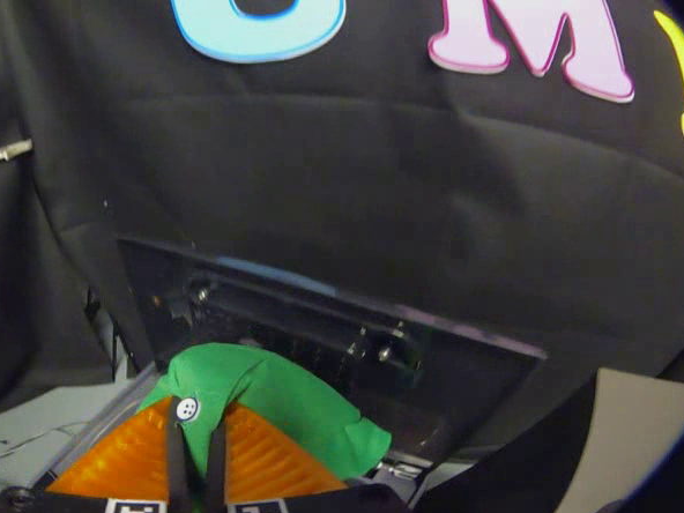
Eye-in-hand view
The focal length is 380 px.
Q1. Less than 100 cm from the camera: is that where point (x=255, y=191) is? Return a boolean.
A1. True

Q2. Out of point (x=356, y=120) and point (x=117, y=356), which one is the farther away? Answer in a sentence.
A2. Of point (x=356, y=120) and point (x=117, y=356), the camera is farther from point (x=117, y=356).

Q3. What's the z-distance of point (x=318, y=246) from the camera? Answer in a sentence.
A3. The range from the camera to point (x=318, y=246) is 69.1 cm.

